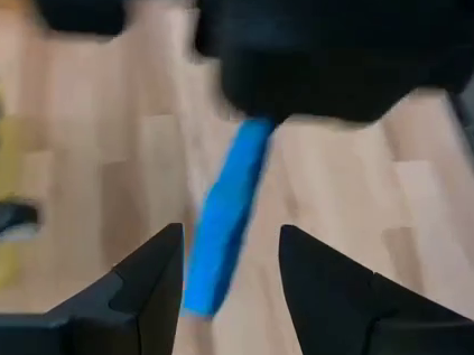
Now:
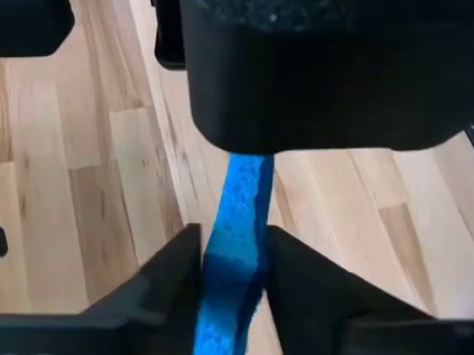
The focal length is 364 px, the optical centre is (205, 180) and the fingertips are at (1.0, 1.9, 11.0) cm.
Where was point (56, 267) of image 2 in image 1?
[79, 249]
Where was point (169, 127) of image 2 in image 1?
[192, 133]
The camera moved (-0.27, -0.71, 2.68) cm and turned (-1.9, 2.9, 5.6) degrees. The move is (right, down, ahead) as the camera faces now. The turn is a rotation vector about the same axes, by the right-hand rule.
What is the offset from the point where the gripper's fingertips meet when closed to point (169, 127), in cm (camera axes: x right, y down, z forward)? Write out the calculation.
Match in image 1: (192, 133)
Lens distortion: small
Corrected for the turn = (192, 133) rotated by (1.9, -2.9, -5.6) degrees = (168, 123)
Parallax in y = 123 - 127 = -4 px, too small to triangulate
Depth ≈ 34.5 cm
Right of the camera = (x - centre x) * depth / focal length = (169 - 205) * 34.5 / 364 = -3.4 cm
Down from the camera = (y - centre y) * depth / focal length = (127 - 180) * 34.5 / 364 = -5.0 cm
From the fingertips = (right, down, depth) - fingertips = (-3.4, -5.0, 34.5) - (1.0, 1.9, 11.0) = (-4.4, -6.9, 23.5) cm
Is that point where the fingertips would close? no
